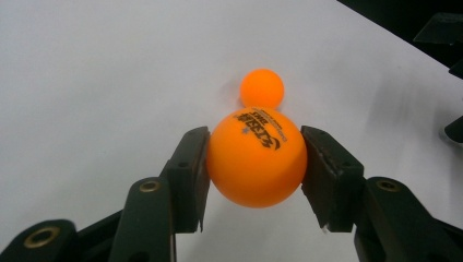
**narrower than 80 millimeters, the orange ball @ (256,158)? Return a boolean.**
True

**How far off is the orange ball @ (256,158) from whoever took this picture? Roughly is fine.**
68 millimeters

